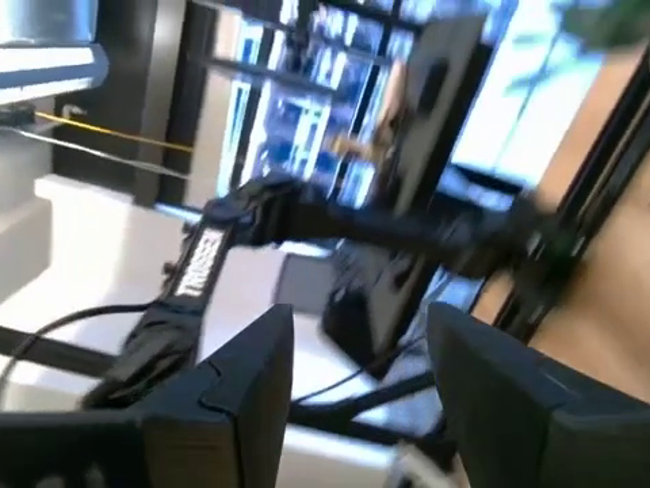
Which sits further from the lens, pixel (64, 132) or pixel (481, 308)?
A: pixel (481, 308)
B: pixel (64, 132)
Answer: B
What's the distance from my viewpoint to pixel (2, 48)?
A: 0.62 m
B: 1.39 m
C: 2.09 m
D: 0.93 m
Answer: B
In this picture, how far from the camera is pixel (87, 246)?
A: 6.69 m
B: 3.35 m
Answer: B
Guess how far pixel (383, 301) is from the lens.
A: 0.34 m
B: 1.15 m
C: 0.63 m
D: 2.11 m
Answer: B
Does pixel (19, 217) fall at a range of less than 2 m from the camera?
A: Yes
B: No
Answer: B
